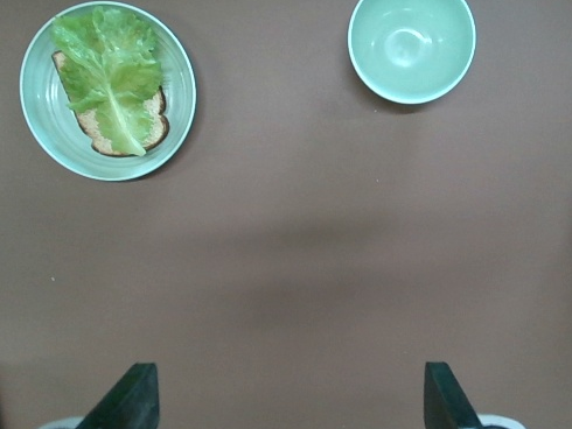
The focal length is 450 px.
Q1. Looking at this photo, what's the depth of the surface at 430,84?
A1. approximately 488 mm

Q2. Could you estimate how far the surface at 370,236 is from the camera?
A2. approximately 545 mm

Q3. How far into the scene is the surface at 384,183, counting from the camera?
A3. approximately 535 mm

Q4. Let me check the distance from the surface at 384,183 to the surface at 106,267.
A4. approximately 356 mm

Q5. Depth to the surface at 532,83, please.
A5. approximately 504 mm

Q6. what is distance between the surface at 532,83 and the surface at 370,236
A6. approximately 263 mm

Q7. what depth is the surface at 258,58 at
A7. approximately 526 mm

